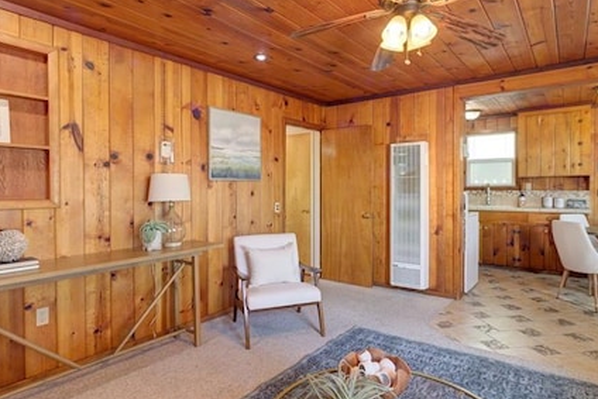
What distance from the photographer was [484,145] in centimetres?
613

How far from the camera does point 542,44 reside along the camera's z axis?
116 inches

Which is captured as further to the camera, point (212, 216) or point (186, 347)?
point (212, 216)

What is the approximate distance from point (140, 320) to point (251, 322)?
3.43 ft

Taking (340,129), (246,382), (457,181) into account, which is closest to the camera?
(246,382)

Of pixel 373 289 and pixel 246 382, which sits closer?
pixel 246 382

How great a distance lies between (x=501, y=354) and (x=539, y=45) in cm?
252

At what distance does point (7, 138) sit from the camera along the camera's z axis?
2393 millimetres

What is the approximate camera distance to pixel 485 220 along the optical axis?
225 inches

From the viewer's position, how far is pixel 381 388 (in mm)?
1279

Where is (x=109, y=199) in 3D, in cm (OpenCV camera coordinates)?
(-147, 0, 287)

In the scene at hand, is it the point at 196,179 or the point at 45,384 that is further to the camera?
the point at 196,179

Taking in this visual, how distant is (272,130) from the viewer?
424 cm

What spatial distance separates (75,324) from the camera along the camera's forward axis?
2680 millimetres

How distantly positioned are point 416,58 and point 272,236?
2.18 m

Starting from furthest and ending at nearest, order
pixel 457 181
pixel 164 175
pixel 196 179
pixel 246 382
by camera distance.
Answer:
pixel 457 181 → pixel 196 179 → pixel 164 175 → pixel 246 382

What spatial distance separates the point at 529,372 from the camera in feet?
8.05

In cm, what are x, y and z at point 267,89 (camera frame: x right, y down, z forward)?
(-35, -126, 414)

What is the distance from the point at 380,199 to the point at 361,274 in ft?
3.27

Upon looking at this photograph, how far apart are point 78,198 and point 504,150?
6032 millimetres

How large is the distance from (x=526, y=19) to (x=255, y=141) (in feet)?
8.62

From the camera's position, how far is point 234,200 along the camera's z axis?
384 cm

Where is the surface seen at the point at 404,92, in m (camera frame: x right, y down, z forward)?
(1.31, -1.33, 4.46)
